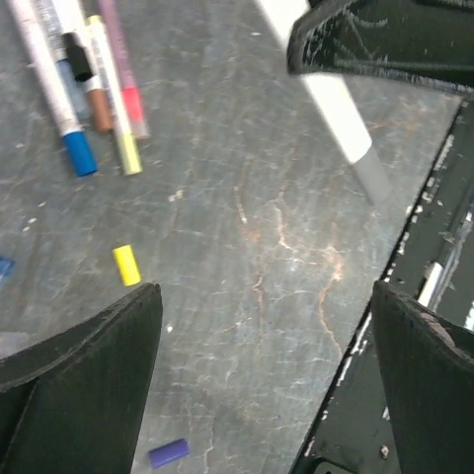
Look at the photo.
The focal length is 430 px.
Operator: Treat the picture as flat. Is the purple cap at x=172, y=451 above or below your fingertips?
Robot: below
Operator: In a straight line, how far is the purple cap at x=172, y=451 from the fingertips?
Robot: 257 mm
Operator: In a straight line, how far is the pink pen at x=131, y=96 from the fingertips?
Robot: 248 mm
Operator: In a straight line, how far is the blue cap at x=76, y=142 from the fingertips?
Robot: 233 mm
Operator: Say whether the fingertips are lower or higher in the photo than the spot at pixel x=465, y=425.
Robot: higher
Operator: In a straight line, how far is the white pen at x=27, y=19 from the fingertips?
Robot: 289 mm
